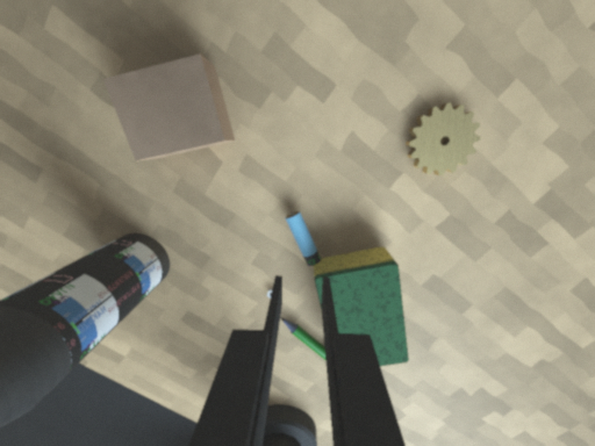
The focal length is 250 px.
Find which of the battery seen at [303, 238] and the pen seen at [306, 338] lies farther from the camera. the pen
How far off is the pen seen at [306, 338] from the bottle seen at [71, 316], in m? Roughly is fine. approx. 0.19 m
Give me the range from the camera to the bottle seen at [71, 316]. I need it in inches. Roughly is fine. approx. 6 in
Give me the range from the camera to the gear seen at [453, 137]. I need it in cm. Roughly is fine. approx. 19 cm
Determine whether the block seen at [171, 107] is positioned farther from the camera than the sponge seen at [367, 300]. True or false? false
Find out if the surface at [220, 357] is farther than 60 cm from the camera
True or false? false
